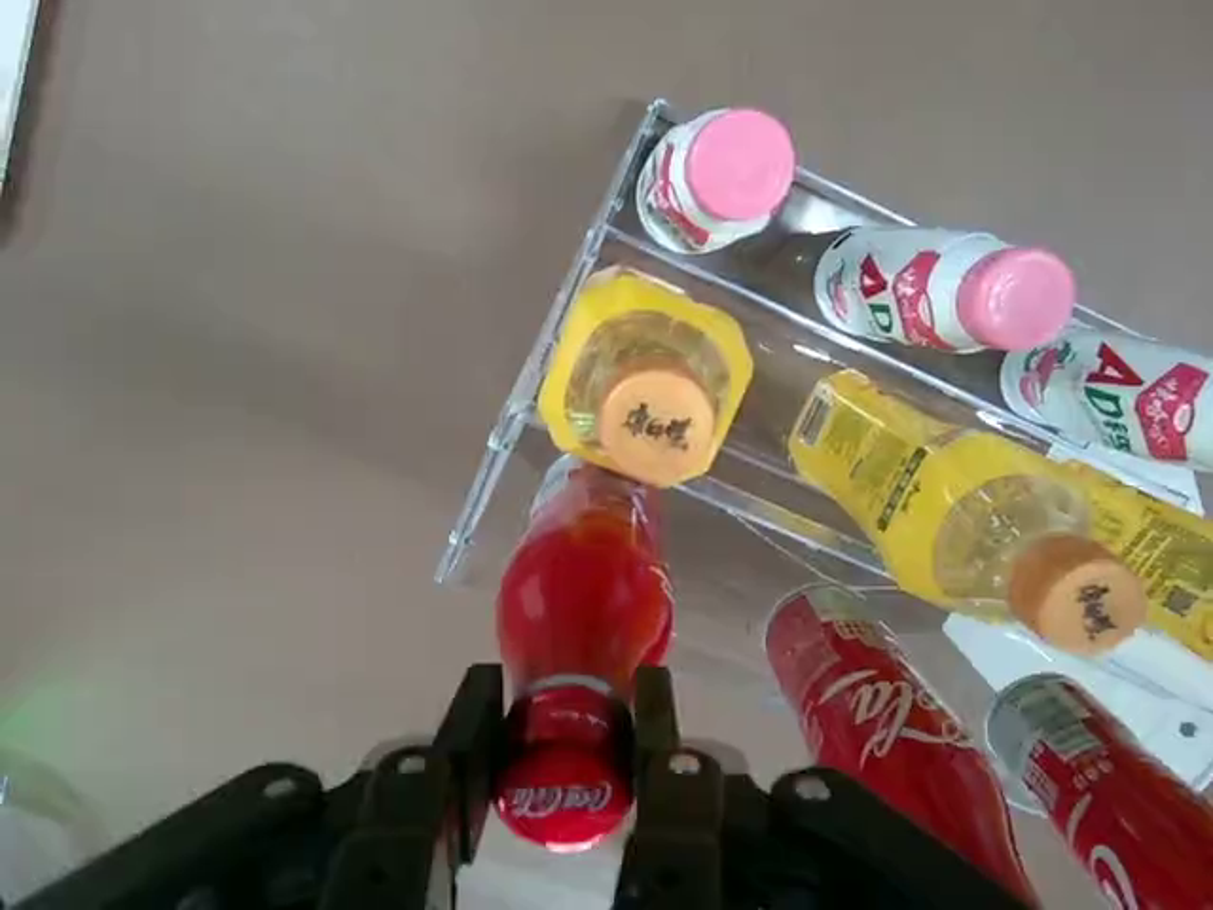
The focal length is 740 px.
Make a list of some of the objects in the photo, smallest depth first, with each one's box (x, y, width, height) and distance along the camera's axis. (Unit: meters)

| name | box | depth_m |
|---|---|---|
| red Coca-Cola bottle | [497, 455, 176, 396] | 0.178 |
| yellow bottle | [538, 267, 214, 220] | 0.179 |
| yellow bottle | [788, 370, 359, 284] | 0.230 |
| red Coca-Cola bottle | [766, 586, 273, 318] | 0.239 |
| red Coca-Cola bottle | [987, 673, 226, 237] | 0.258 |
| white bottle with pink cap | [637, 108, 159, 146] | 0.271 |
| white bottle with pink cap | [813, 228, 262, 125] | 0.312 |
| white bottle with pink cap | [1001, 328, 212, 142] | 0.364 |

